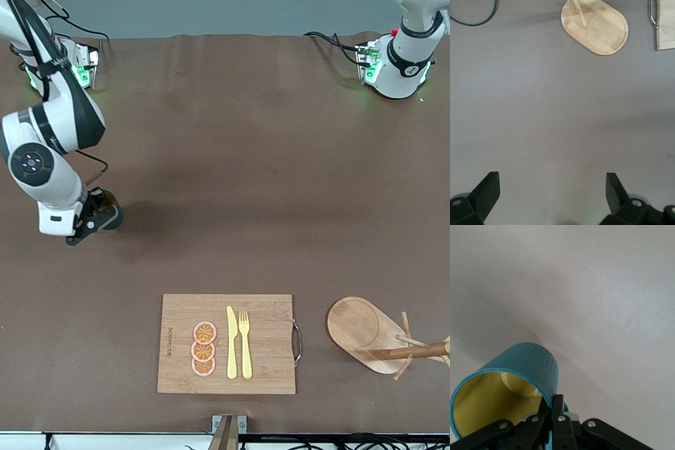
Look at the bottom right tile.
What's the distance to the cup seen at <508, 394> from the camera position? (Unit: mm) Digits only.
218

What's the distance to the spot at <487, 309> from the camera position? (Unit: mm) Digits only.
255

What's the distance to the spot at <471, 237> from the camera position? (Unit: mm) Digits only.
230

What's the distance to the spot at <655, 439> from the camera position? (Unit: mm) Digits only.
310

